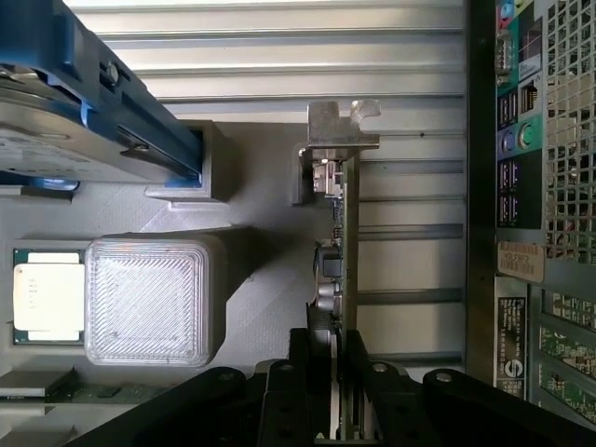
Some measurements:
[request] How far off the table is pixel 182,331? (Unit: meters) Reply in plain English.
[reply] Measured up from the table, pixel 182,331 is at 0.146 m.
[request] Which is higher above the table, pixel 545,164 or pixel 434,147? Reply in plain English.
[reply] The one that's higher is pixel 545,164.
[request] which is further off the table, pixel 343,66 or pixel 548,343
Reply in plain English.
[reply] The one that's higher is pixel 548,343.
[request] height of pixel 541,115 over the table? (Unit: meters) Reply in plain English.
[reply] Relative to the table, the height of pixel 541,115 is 0.052 m.
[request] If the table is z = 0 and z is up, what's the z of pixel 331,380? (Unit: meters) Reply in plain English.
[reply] Measured up from the table, pixel 331,380 is at 0.091 m.
